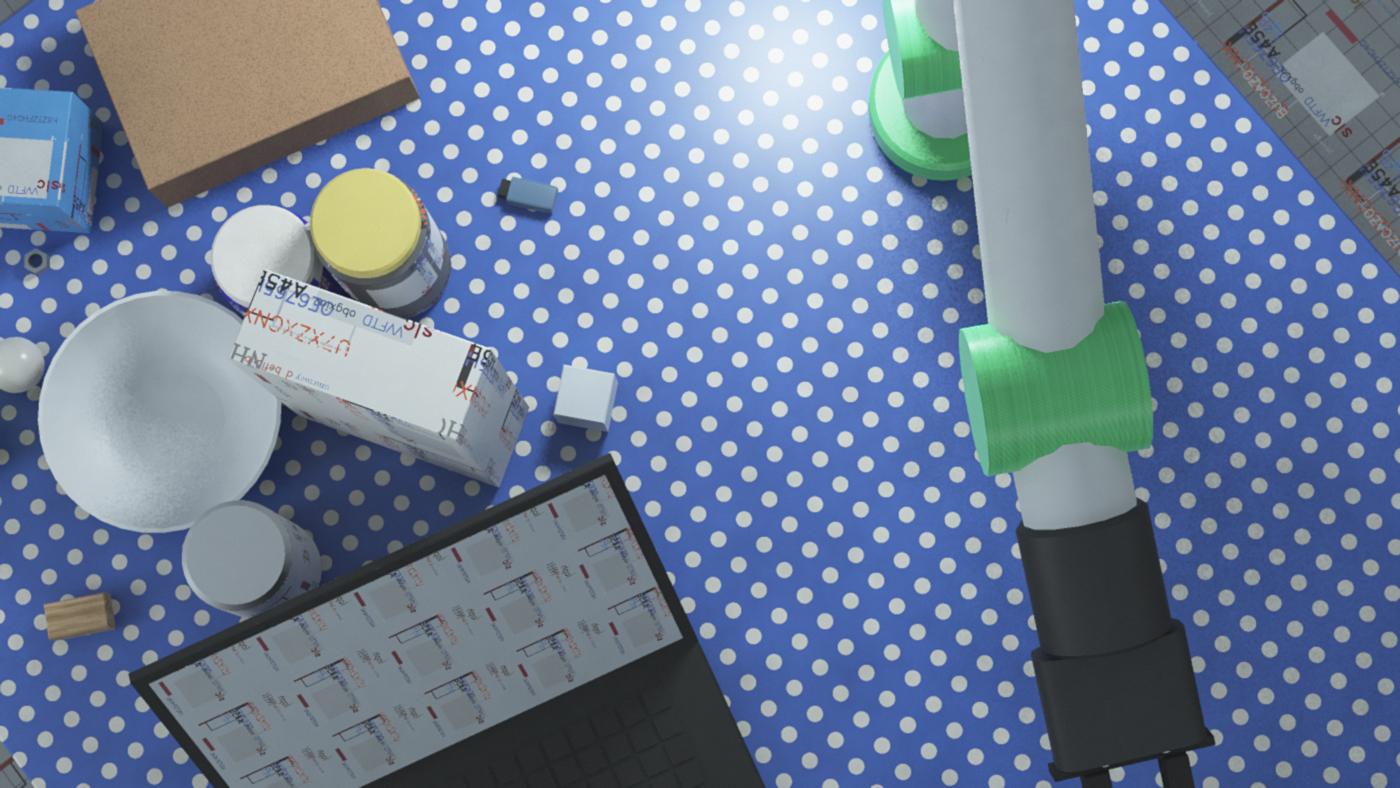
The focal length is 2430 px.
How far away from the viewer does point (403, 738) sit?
5.418 ft

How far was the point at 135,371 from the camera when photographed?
1742mm

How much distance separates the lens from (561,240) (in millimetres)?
1752

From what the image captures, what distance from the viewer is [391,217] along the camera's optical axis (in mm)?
1613

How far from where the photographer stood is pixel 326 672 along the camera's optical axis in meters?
1.580

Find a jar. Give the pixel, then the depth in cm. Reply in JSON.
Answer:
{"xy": [380, 242], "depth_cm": 161.0}

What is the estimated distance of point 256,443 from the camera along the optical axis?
171.5 cm

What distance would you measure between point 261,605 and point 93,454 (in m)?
0.202

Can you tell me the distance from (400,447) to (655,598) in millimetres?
211

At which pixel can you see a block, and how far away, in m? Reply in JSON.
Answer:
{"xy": [585, 398], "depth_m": 1.695}

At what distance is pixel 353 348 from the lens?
151.6 centimetres

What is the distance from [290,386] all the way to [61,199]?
0.889ft

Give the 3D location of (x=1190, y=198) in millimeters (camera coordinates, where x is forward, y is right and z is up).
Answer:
(1739, 351, 140)

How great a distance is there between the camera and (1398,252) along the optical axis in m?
2.467

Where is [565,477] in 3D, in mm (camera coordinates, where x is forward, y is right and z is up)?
(1538, -85, -53)

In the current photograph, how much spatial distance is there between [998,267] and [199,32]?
0.711 metres

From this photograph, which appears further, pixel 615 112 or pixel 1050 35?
pixel 615 112

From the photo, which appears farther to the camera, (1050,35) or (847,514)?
(847,514)
